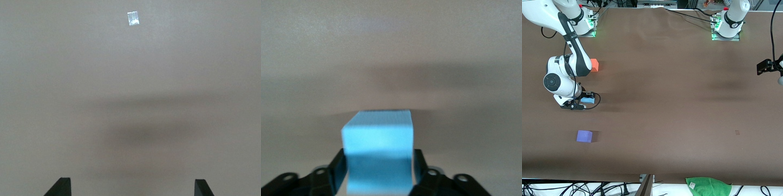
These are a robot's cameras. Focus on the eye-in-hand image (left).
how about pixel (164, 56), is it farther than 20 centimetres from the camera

yes

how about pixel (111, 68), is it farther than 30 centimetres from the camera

yes

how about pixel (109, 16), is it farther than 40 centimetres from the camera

yes

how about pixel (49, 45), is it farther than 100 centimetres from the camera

no

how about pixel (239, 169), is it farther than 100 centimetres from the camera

no

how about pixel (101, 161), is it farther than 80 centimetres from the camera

no

